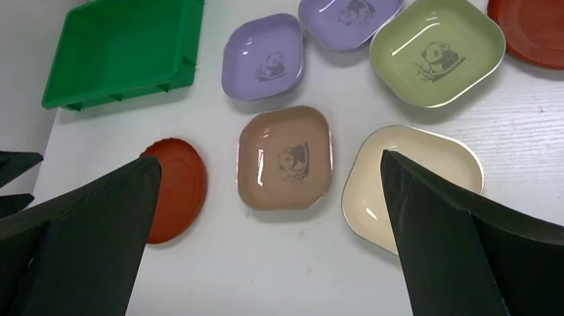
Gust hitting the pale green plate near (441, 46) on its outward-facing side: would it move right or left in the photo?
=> left
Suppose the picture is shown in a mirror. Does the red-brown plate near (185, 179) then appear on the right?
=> yes
